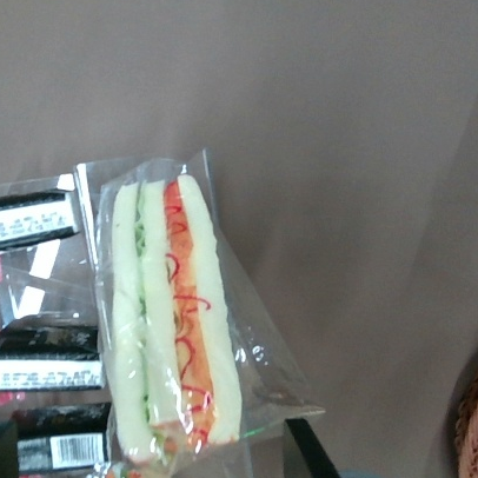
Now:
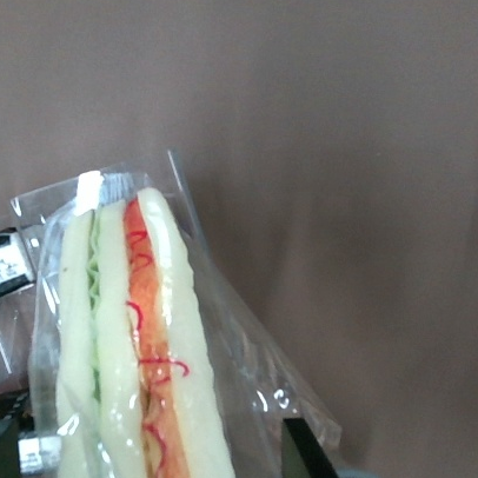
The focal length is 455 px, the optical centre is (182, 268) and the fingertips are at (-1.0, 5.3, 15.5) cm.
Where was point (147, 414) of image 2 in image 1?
[179, 331]
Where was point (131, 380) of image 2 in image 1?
[168, 308]
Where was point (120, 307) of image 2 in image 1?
[161, 257]
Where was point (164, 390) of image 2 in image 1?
[193, 316]
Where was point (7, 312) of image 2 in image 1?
[18, 264]
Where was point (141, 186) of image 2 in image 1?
[180, 173]
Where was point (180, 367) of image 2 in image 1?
[204, 303]
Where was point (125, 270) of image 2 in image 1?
[165, 232]
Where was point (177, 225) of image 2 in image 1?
[206, 206]
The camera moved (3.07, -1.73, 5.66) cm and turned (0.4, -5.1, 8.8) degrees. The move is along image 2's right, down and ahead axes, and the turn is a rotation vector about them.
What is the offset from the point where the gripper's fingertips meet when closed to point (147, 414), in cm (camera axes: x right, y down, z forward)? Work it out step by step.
Same point in image 1: (179, 331)
Lens distortion: small
With the camera's turn undone = (179, 331) rotated by (-0.4, 5.1, -8.8) degrees = (229, 331)
Parallax in y = 331 - 414 = -83 px
Pixels from centre = 331 - 268 = 63 px
Depth = (focal length * move down - pixels from centre * move ahead) / parallax = (455 * (-1.73) - 63 * 5.66) / (-83) = (-787.15 - 356.58) / (-83) = -1143.73 / (-83) = 13.8 cm
Right of the camera = (x - centre x) * depth / focal length = (147 - 182) * 13.8 / 455 = -1.1 cm
Down from the camera = (y - centre y) * depth / focal length = (414 - 268) * 13.8 / 455 = 4.4 cm
From the fingertips = (right, down, depth) - fingertips = (-1.1, 4.4, 13.8) - (-1.0, 5.3, 15.5) = (-0.1, -0.9, -1.7) cm
Would closing now pinch that exact spot? maybe
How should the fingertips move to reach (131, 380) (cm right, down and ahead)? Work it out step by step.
Same point in image 1: (168, 308)
Lens distortion: small
With the camera's turn undone = (168, 308) rotated by (-0.4, 5.1, -8.8) degrees = (215, 310)
Parallax in x = 215 - 131 = 84 px
Pixels from centre = 215 - 182 = 33 px
Depth = (focal length * move right - pixels from centre * move ahead) / parallax = (455 * 3.07 - 33 * 5.66) / 84 = (1396.85 - 186.78) / 84 = 1210.07 / 84 = 14.4 cm
Right of the camera = (x - centre x) * depth / focal length = (131 - 182) * 14.4 / 455 = -1.6 cm
Down from the camera = (y - centre y) * depth / focal length = (380 - 268) * 14.4 / 455 = 3.5 cm
From the fingertips = (right, down, depth) - fingertips = (-1.6, 3.5, 14.4) - (-1.0, 5.3, 15.5) = (-0.6, -1.8, -1.1) cm
Would closing now pinch that exact spot? no
